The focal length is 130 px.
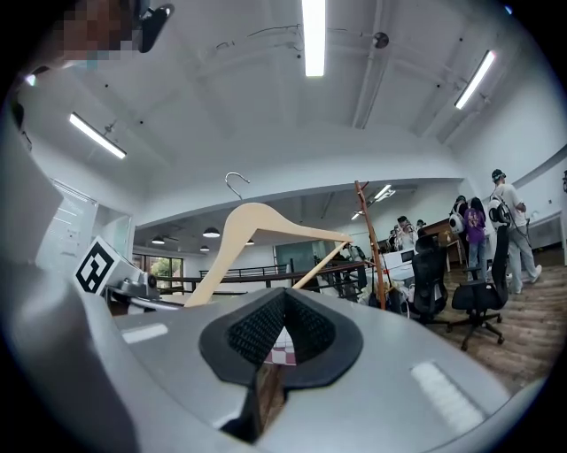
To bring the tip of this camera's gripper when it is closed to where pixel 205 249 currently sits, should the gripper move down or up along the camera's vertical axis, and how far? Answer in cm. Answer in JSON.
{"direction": "down", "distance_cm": 125.8}

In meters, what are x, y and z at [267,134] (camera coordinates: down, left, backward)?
(-1.719, 0.364, -2.273)

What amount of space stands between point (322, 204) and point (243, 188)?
4431 mm

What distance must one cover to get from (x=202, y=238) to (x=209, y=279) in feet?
26.09

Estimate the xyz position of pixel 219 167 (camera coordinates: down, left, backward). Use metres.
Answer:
(-1.061, 1.248, -2.238)

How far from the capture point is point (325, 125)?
2.18m

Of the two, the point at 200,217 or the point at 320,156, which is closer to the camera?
the point at 320,156

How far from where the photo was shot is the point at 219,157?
229.3 centimetres

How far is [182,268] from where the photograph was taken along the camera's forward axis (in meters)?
6.42

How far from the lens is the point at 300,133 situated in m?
2.21

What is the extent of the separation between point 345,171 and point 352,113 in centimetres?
127.5

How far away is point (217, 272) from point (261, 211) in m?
0.11

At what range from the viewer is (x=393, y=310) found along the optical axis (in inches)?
26.83

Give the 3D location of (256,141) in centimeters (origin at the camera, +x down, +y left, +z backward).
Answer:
(-158.9, 56.4, -227.7)

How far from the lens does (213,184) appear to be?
215.2 cm

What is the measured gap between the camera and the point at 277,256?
708.1cm

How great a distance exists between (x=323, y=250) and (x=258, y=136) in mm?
6553

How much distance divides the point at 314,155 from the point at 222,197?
1.67m

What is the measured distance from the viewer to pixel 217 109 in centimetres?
172.3

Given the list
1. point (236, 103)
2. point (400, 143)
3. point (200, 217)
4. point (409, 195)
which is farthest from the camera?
point (200, 217)

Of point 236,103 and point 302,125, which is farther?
point 302,125

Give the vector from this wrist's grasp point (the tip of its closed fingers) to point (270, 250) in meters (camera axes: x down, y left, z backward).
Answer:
(1.366, 0.815, -6.907)

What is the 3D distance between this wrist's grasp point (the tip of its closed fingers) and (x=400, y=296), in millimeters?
1139

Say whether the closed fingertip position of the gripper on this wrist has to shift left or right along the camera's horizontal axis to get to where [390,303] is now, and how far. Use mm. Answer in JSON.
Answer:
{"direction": "right", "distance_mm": 732}

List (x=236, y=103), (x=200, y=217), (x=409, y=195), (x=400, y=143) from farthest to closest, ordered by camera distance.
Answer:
1. (x=200, y=217)
2. (x=409, y=195)
3. (x=400, y=143)
4. (x=236, y=103)

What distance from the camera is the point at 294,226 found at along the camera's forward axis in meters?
0.22
